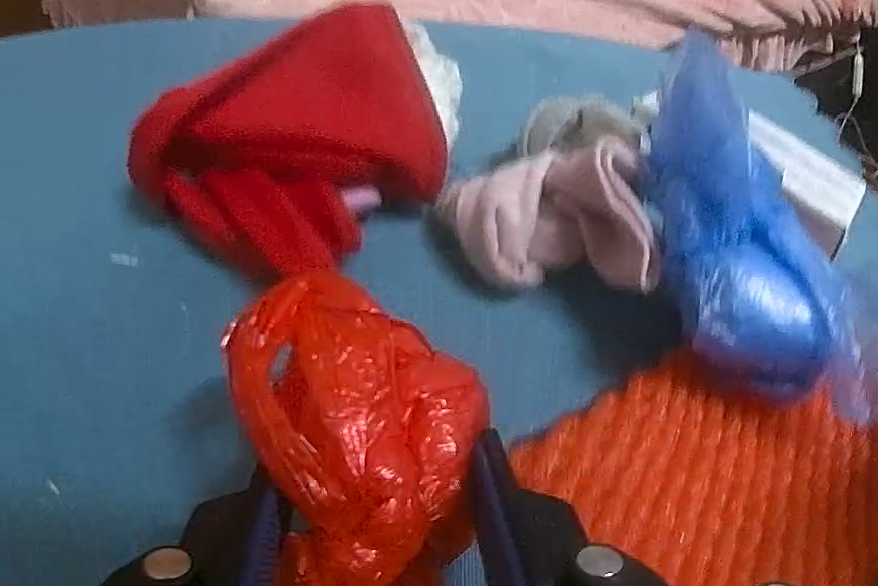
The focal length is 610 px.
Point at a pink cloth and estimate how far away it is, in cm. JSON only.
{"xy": [542, 218], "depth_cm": 17.7}
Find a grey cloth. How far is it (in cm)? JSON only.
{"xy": [567, 123], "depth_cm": 20.1}
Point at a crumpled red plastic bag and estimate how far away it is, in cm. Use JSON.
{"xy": [356, 449], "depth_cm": 9.9}
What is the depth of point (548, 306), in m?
0.191
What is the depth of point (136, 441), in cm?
14.7
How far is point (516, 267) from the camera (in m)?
0.181
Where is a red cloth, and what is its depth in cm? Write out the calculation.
Pixel: (291, 138)
Edges: (254, 51), (358, 249)
Size in pixels = sqrt((358 - 254)^2 + (249 - 51)^2) = 224 px
Real size ≈ 7.0 cm
Depth = focal length * real size / size in pixels = 610 * 7.0 / 224 = 19.1 cm
